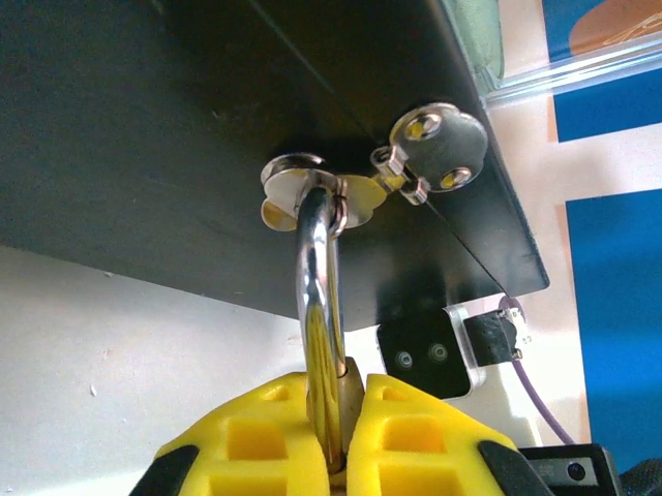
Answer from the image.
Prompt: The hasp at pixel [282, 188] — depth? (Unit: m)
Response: About 0.076 metres.

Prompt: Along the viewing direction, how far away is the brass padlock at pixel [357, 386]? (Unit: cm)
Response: About 8.2 centimetres.

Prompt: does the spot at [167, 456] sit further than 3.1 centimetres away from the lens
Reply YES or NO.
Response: YES.

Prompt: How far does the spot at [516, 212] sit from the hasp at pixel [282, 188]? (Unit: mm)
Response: About 59 millimetres.

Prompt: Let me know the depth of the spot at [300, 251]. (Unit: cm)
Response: About 6.8 centimetres.

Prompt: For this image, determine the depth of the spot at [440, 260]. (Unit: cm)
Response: About 12.9 centimetres.

